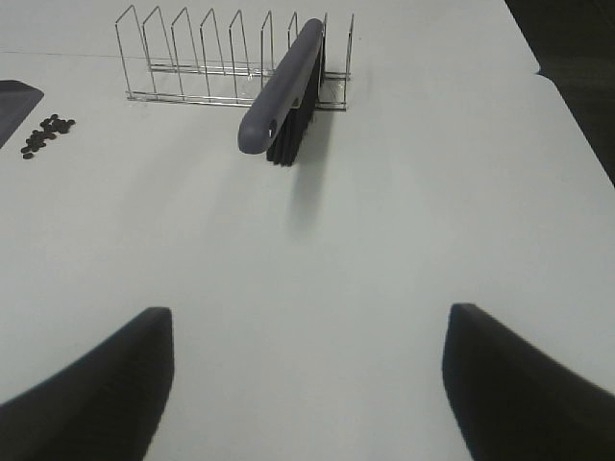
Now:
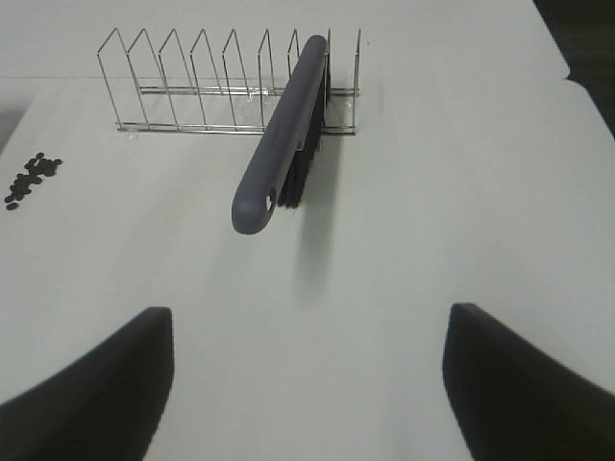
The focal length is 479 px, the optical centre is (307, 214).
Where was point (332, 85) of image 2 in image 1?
[326, 69]
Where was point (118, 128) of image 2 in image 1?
[128, 97]
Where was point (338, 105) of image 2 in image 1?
[331, 86]
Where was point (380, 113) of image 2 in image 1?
[369, 95]
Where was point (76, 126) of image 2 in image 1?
[89, 94]
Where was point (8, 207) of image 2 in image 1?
[24, 157]
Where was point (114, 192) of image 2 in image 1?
[124, 148]
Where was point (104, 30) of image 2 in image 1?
[116, 17]
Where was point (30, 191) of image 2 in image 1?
[45, 145]
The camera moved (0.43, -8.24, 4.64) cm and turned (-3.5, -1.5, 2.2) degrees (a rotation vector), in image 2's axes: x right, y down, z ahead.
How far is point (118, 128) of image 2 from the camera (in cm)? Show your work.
Match in image 1: (128, 97)
Lens distortion: small
With the camera's turn undone = (128, 97) rotated by (3.5, 1.5, -2.2) degrees = (134, 74)
Parallax in y = 74 - 128 = -54 px
Pixels from centre = 74 - 214 = -140 px
Depth = (focal length · move down - pixels from centre · move ahead) / parallax = (479 · (-8.24) - (-140) · 4.64) / (-54) = (-3946.96 - (-649.6)) / (-54) = -3297.36 / (-54) = 61.1 cm
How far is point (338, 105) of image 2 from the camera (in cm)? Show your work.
Match in image 1: (331, 86)
Lens distortion: small
With the camera's turn undone = (331, 86) rotated by (3.5, 1.5, -2.2) degrees = (339, 53)
Parallax in y = 53 - 105 = -52 px
Pixels from centre = 53 - 214 = -161 px
Depth = (focal length · move down - pixels from centre · move ahead) / parallax = (479 · (-8.24) - (-161) · 4.64) / (-52) = (-3946.96 - (-747.04)) / (-52) = -3199.92 / (-52) = 61.5 cm
